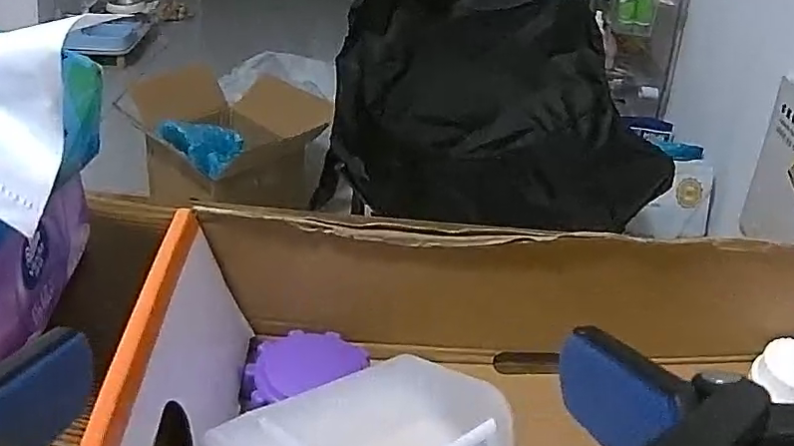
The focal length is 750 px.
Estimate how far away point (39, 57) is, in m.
0.255
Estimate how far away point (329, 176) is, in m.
1.054
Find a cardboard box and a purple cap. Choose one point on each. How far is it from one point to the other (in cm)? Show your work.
Cardboard box: pixel (278, 118), depth ≈ 174.3 cm
Purple cap: pixel (289, 365), depth ≈ 28.5 cm
Gap in the image plane ≈ 18.9 cm
Depth gap = 174.3 - 28.5 = 145.8 cm
Distance = √(gap in the image plane² + depth gap²) = √(18.9² + 145.8²) = 147.0 cm
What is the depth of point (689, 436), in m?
0.078
